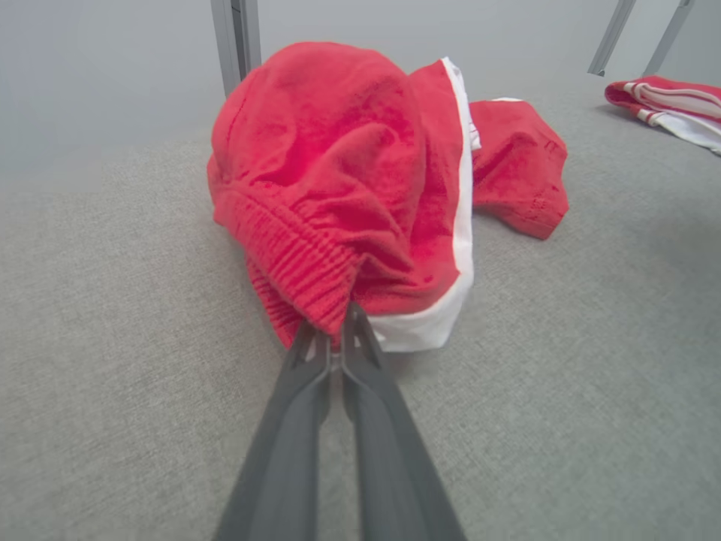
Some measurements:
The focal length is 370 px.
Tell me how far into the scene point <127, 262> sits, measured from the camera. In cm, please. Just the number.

18.3

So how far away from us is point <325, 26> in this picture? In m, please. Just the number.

0.624

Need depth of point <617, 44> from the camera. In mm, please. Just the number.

1092

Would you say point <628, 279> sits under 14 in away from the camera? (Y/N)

Y.

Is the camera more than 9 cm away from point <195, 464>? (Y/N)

Y.

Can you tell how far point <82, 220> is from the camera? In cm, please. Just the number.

20.9

